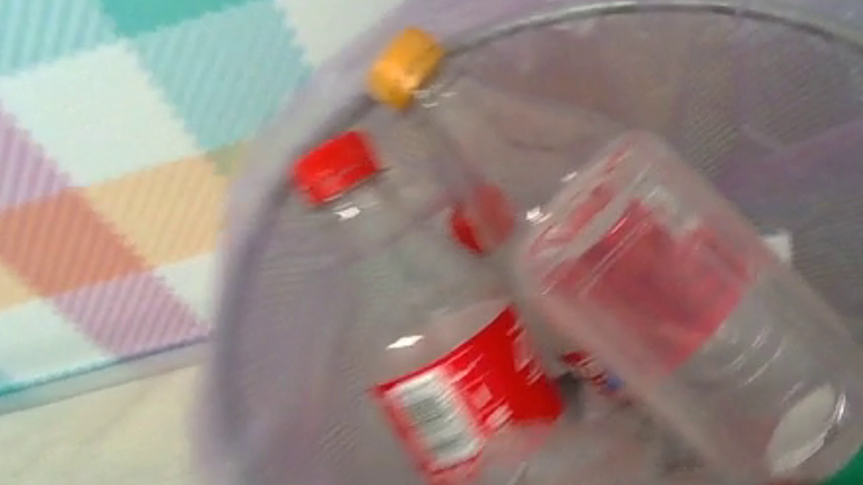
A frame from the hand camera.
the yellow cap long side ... 30 millimetres.
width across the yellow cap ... 20 millimetres.
